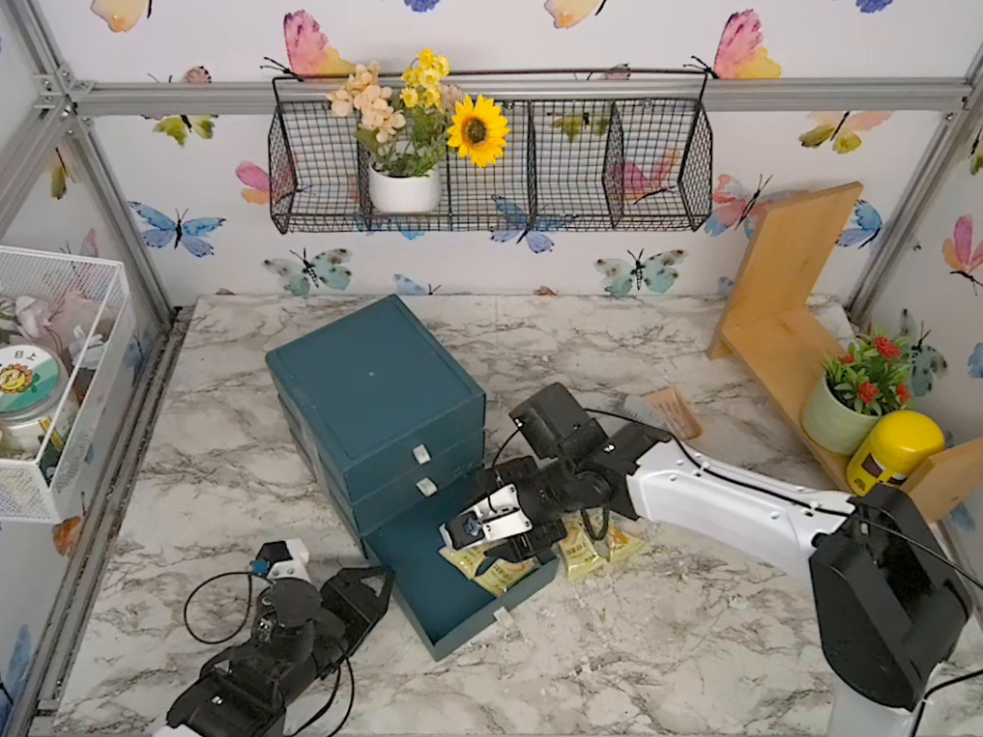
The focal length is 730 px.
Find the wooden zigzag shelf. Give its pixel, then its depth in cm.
(774, 344), 109.6 cm
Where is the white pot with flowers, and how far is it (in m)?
(414, 144), 0.927 m
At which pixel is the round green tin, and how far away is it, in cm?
(24, 382), 66.6 cm
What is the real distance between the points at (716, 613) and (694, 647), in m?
0.053
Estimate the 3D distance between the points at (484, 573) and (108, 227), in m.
0.753
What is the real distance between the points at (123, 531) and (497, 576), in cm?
50.6
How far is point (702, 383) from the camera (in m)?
1.129
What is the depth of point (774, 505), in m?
0.540
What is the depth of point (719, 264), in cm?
117.2
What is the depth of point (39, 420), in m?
0.666
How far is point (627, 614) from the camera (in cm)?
90.3
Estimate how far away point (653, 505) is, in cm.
62.7
